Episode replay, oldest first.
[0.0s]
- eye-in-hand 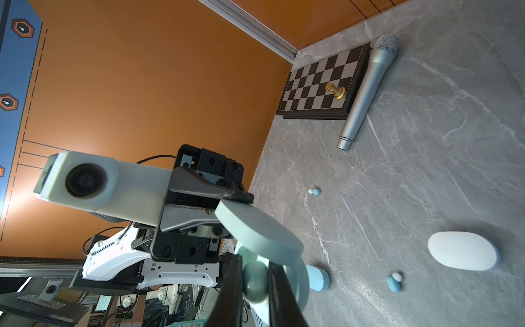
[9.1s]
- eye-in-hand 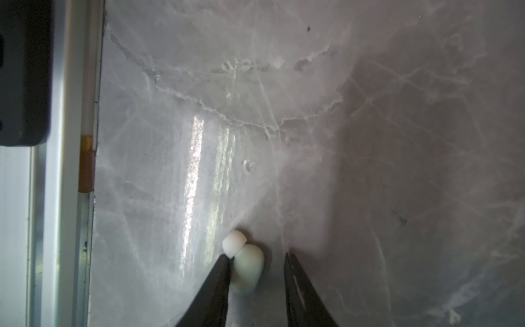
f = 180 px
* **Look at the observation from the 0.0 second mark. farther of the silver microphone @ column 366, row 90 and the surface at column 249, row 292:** The silver microphone @ column 366, row 90
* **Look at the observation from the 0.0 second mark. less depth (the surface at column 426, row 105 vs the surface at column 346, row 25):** The surface at column 426, row 105
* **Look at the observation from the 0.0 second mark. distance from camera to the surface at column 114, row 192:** 5.6 in
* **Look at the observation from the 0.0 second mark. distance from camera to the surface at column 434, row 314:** 9.7 in
